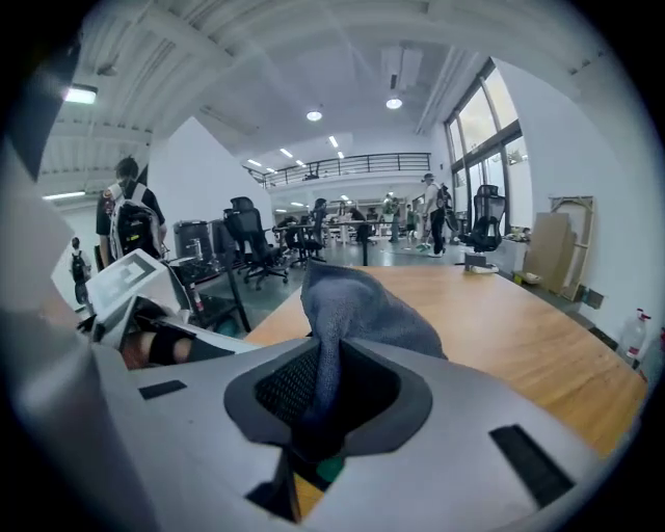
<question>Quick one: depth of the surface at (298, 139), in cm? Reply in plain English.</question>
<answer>The range from the camera to the surface at (298, 139) is 514.0 cm.</answer>
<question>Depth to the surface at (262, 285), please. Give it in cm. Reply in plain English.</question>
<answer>Seen from the camera, the surface at (262, 285) lies at a depth of 205.0 cm.</answer>
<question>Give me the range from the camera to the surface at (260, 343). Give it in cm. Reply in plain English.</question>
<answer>The camera is separated from the surface at (260, 343) by 33.4 cm.</answer>
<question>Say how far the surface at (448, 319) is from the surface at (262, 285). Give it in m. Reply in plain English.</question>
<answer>Measured in 3D, the distance from the surface at (448, 319) to the surface at (262, 285) is 2.135 m.</answer>
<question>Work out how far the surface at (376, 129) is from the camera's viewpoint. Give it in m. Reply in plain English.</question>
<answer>In camera coordinates, the surface at (376, 129) has a depth of 4.799 m.</answer>
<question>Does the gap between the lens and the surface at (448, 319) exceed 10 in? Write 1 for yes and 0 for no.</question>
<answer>1</answer>
